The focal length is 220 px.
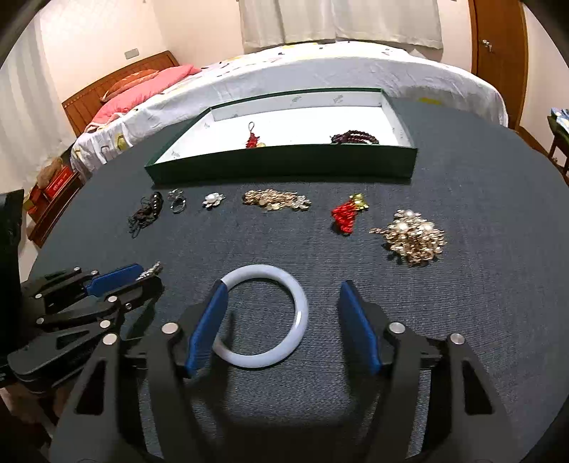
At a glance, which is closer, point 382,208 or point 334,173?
point 382,208

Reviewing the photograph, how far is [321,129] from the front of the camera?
27.3cm

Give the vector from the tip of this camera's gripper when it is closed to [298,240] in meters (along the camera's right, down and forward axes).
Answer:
(0.009, -0.028, 0.035)

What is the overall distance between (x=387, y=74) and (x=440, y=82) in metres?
0.144

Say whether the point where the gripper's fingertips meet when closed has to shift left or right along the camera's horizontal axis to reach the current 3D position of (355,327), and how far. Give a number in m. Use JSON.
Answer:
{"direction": "right", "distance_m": 0.030}

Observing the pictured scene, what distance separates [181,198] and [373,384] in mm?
251

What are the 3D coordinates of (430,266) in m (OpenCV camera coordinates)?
(0.102, 0.025, 0.127)

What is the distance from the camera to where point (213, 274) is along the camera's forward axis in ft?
0.521

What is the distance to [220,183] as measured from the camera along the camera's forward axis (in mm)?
236

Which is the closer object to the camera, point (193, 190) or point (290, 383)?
point (290, 383)

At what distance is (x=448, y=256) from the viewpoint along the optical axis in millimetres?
127

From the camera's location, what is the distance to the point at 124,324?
0.456ft

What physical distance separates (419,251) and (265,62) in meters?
0.858

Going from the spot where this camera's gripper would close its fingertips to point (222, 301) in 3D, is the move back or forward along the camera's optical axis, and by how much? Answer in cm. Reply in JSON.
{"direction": "back", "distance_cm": 2.7}

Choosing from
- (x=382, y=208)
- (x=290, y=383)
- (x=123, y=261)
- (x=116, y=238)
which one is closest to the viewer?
(x=290, y=383)

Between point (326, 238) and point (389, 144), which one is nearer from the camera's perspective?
point (326, 238)

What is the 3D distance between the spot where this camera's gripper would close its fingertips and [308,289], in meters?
0.017

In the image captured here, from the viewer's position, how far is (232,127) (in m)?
0.347

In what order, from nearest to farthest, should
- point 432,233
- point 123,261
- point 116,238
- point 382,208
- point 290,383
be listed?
point 290,383 → point 432,233 → point 382,208 → point 123,261 → point 116,238

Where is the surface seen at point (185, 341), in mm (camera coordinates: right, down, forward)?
(-37, 41, 68)

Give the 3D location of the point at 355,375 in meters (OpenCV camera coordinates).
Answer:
(0.039, 0.080, 0.097)

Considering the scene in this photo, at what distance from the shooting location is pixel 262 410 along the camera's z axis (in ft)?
0.299

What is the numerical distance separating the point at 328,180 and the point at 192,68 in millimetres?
1745

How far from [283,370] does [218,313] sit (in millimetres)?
52

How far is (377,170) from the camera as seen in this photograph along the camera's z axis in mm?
187

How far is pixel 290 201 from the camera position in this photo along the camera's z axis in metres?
0.192

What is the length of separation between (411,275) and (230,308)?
12.4 cm
